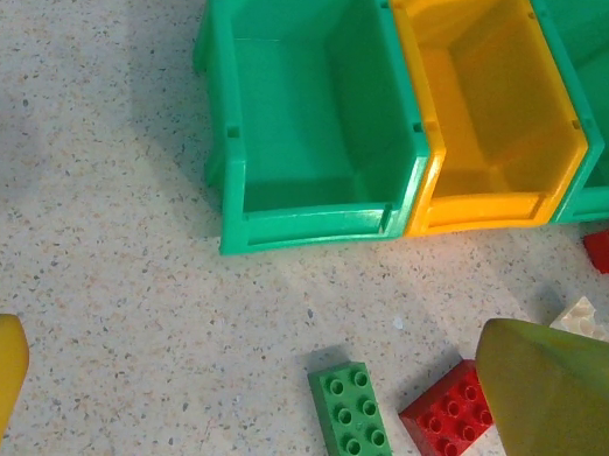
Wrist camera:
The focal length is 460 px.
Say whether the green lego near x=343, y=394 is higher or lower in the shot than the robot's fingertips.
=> Lower.
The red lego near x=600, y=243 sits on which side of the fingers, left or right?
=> Right.
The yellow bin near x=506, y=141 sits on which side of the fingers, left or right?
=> Right.
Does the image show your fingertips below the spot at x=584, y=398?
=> No.
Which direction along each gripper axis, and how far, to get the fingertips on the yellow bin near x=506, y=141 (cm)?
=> 20cm right, 6cm down and 26cm forward.
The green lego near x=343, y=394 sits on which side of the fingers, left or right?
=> Right.
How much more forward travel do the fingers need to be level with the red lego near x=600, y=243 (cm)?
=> 23cm.
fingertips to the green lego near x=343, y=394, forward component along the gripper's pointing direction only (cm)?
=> 11cm.
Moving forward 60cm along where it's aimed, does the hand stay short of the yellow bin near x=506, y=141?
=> No.
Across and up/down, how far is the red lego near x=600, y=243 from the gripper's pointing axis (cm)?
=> 27cm right and 13cm down.
